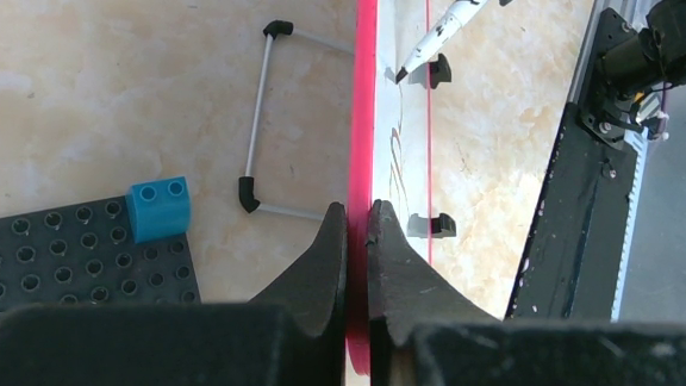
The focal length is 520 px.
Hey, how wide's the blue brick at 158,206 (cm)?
3.4

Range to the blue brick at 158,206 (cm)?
29.9

